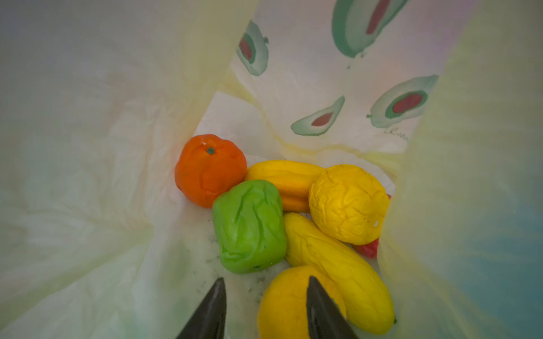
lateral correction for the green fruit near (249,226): left
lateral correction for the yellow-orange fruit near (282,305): right
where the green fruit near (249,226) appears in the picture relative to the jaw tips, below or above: above
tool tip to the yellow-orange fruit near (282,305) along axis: 1.3 cm
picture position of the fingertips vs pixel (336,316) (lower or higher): higher
